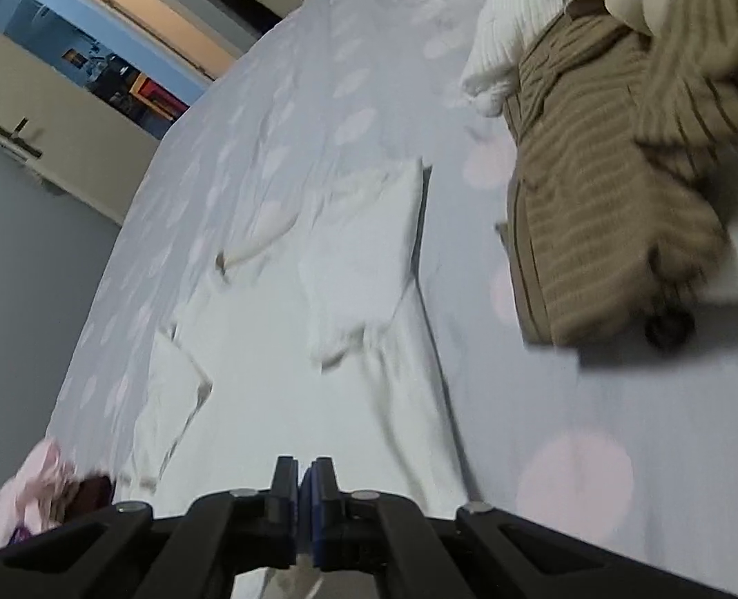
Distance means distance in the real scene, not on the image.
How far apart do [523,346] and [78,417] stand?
2.787 ft

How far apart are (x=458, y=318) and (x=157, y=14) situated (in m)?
3.816

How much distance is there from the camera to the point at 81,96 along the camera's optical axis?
2319 mm

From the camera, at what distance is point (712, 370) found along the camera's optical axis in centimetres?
24.4

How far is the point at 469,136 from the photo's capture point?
19.91 inches

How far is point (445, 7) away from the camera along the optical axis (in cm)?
71.2

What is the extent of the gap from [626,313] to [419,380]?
0.165m

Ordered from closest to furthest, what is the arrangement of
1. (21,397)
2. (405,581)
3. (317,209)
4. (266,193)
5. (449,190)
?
(405,581)
(449,190)
(317,209)
(266,193)
(21,397)

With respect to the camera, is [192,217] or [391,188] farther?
[192,217]

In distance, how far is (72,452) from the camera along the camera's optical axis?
2.574ft

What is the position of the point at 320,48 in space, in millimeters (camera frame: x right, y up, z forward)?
(-88, 523, 983)

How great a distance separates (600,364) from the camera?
0.296 meters

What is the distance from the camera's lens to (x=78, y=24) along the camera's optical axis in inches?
114.35

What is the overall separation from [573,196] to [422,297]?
17.8 centimetres

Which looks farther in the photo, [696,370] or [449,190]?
[449,190]

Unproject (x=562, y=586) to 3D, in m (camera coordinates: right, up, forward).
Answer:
(0.028, -0.039, 0.061)

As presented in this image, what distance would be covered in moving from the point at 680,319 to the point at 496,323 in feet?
0.450

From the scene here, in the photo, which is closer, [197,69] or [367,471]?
[367,471]

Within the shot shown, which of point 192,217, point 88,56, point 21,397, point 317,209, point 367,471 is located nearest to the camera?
point 367,471

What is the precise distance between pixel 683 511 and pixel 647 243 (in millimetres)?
138

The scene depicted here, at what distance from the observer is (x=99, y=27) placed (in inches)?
116.77

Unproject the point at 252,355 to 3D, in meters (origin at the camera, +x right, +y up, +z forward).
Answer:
(-0.125, -0.059, 0.545)

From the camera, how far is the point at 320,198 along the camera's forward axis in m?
0.624
